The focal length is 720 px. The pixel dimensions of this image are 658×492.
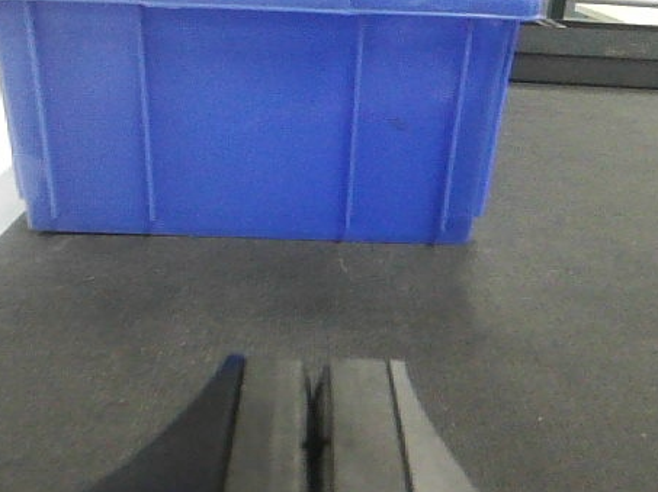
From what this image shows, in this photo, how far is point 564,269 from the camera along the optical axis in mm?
496

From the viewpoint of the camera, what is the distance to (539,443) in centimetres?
32.4

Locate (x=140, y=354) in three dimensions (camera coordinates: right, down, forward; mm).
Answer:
(-98, 56, 367)

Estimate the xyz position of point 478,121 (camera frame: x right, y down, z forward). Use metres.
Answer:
(0.098, -0.082, 0.478)

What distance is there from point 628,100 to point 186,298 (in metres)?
0.78

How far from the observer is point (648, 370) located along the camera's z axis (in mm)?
386

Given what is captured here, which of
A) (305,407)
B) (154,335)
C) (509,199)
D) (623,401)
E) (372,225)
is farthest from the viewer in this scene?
(509,199)

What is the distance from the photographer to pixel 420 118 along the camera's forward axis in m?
0.47

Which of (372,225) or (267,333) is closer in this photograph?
(267,333)

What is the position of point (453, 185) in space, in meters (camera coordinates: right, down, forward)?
(0.085, -0.042, 0.497)

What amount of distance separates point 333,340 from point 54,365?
0.14 meters

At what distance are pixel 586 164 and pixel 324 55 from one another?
0.38m

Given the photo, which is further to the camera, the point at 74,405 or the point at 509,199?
the point at 509,199

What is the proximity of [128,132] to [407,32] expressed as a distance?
18.7cm

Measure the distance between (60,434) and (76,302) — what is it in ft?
0.39

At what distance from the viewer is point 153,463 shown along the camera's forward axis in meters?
0.08

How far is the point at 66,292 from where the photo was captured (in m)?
0.42

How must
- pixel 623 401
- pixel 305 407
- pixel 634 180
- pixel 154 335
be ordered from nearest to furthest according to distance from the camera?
1. pixel 305 407
2. pixel 623 401
3. pixel 154 335
4. pixel 634 180

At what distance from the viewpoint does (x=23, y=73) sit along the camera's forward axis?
43.6 cm

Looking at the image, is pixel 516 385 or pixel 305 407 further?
pixel 516 385

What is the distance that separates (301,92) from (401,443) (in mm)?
384

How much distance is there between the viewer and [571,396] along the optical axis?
0.36m

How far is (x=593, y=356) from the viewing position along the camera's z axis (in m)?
0.40
